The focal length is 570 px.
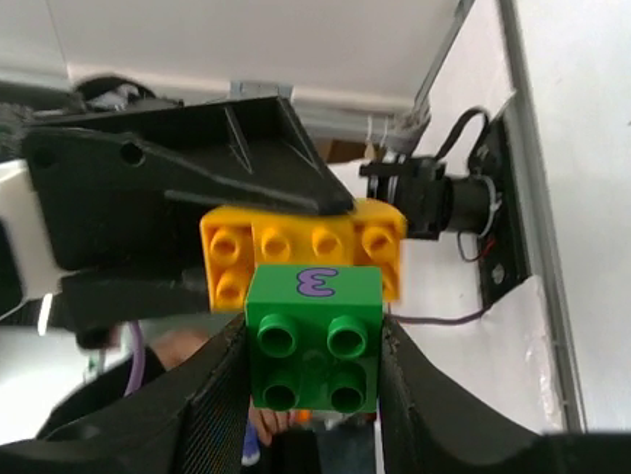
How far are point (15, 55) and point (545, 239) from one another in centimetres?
76.9

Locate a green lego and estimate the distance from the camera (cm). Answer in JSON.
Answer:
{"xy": [314, 339], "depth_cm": 13.2}

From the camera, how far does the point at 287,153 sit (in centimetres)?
21.8

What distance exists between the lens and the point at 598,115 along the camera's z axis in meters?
0.456

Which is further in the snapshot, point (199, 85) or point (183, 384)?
point (199, 85)

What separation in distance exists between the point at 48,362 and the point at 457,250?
3.466 m

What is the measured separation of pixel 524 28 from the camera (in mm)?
606

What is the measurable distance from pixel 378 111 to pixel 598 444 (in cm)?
95.6

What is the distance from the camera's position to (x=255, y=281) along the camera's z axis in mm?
141

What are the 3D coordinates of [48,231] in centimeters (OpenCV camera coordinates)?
(-10.7, -0.2, 23.3)

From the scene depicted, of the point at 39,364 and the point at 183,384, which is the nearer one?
the point at 183,384

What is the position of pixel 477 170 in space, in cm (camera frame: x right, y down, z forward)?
(18.9, -7.7, 65.7)

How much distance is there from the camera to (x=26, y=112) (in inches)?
11.26

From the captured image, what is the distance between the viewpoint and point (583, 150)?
0.472 meters

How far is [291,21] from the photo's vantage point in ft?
2.647

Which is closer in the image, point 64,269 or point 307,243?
point 307,243

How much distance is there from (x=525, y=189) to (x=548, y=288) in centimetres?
10.7

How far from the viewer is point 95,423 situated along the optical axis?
77mm
